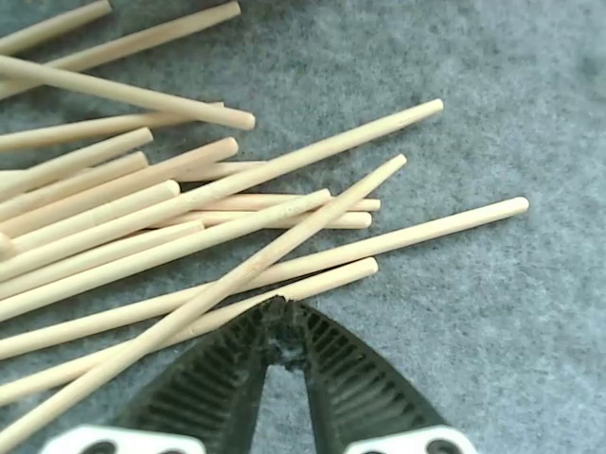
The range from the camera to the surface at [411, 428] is 7.9 cm.
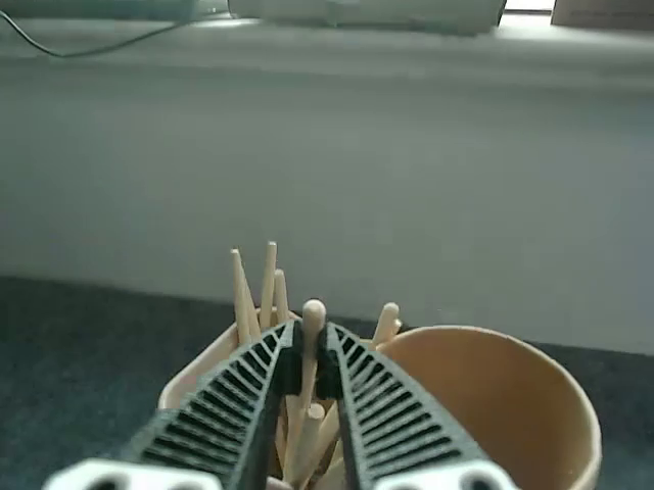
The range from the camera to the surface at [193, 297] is 48.9 cm.
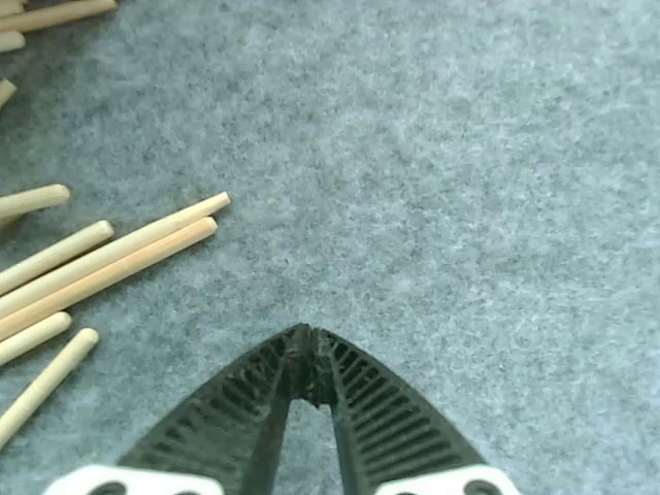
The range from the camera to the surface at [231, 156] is 14.7 cm.
